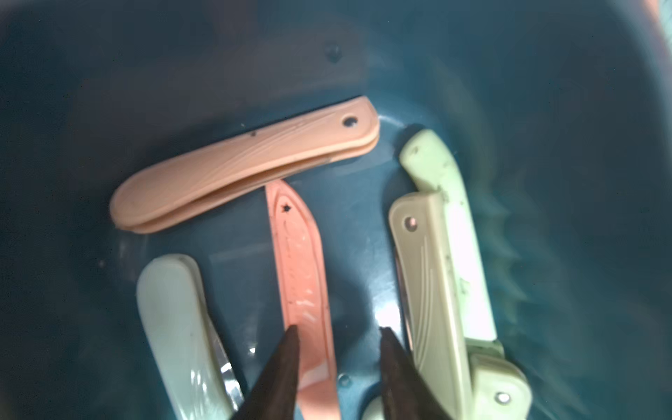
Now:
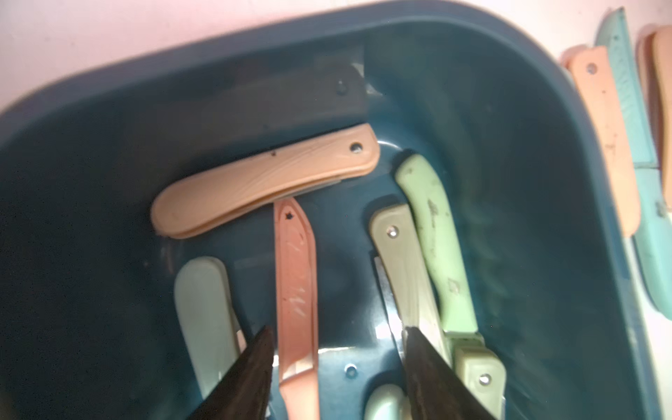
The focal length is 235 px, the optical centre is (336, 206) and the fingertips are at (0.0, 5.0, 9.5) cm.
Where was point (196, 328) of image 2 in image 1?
[165, 338]
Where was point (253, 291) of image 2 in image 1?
[232, 293]
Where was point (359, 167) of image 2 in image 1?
[354, 142]
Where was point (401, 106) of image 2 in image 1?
[405, 75]
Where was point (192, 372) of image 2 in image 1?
[162, 386]
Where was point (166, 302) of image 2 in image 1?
[127, 308]
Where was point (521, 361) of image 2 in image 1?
[547, 378]
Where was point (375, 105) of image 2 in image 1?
[374, 75]
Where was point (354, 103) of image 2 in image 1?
[348, 72]
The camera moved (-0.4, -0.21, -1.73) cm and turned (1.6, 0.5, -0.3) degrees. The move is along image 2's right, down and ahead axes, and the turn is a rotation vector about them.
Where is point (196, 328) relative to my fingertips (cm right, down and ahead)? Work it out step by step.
Same point in image 1: (165, 338)
Lens distortion: small
With the camera's turn undone = (165, 338) rotated by (-1.6, -0.5, 0.3) degrees = (158, 347)
Parallax in x = 158 − 196 = -38 px
Pixels from centre = 158 − 336 = -178 px
Depth = (focal length × move right − pixels from centre × move ahead) / parallax = (235 × (-0.4) − (-178) × (-1.73)) / (-38) = (-94 − 307.94) / (-38) = -401.94 / (-38) = 10.6 cm
Right of the camera ≈ -6.3 cm
Down from the camera ≈ 5.2 cm
From the fingertips = (right, down, depth) − fingertips = (-6.3, 5.2, 10.6) − (0.0, 5.0, 9.5) = (-6.3, 0.2, 1.1) cm
Between the fingers? no
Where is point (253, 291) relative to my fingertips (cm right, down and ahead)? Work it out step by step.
Same point in image 1: (232, 293)
Lens distortion: small
With the camera's turn undone = (232, 293) rotated by (-1.6, -0.5, 0.3) degrees = (228, 300)
Parallax in x = 228 − 253 = -25 px
Pixels from centre = 228 − 336 = -108 px
Depth = (focal length × move right − pixels from centre × move ahead) / parallax = (235 × (-0.4) − (-108) × (-1.73)) / (-25) = (-94 − 186.84) / (-25) = -280.84 / (-25) = 11.2 cm
Right of the camera ≈ -4.0 cm
Down from the camera ≈ 3.8 cm
From the fingertips = (right, down, depth) − fingertips = (-4.0, 3.8, 11.2) − (0.0, 5.0, 9.5) = (-4.0, -1.2, 1.7) cm
Between the fingers? no
